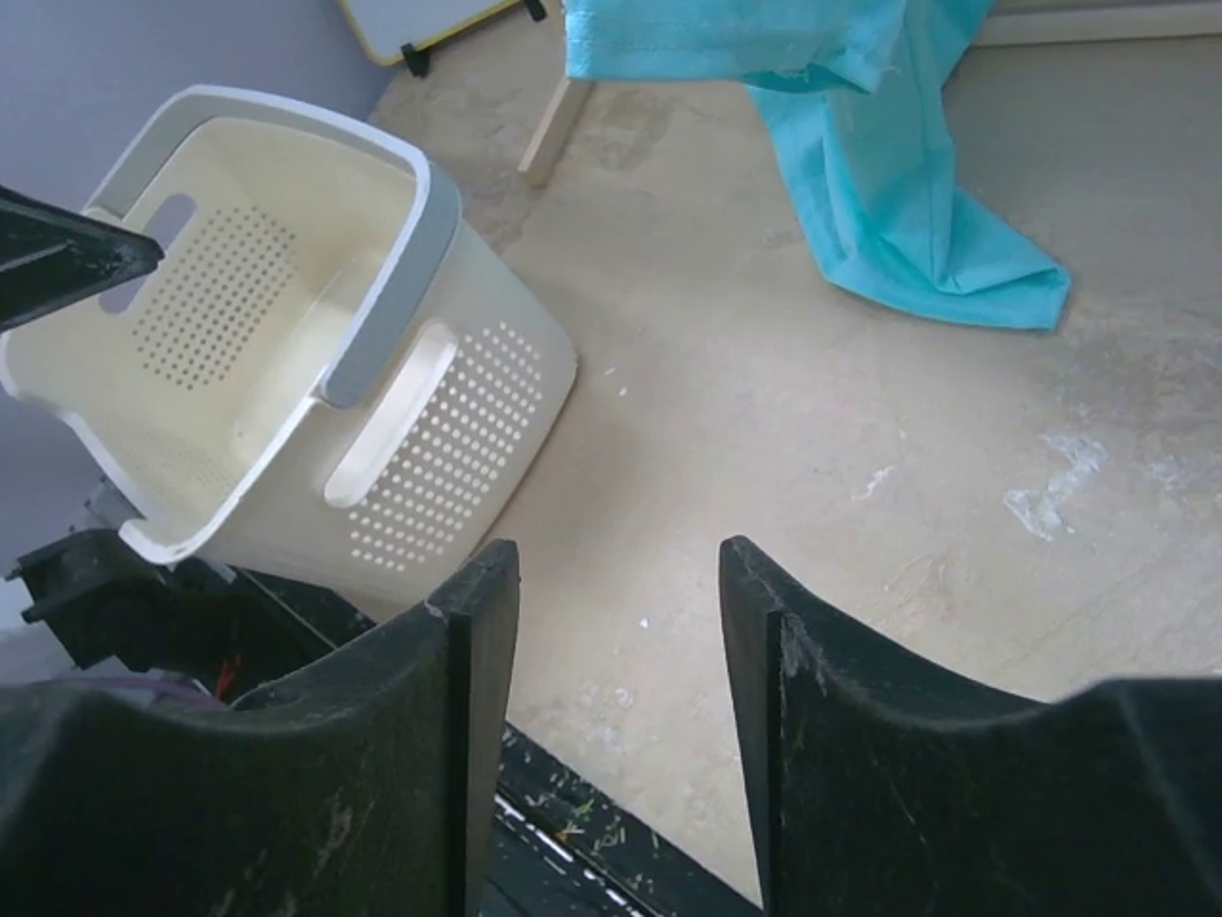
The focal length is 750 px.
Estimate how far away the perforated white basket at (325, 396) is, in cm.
38.5
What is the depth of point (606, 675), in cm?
46.2
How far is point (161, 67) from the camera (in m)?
0.689
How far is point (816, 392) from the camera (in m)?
0.466
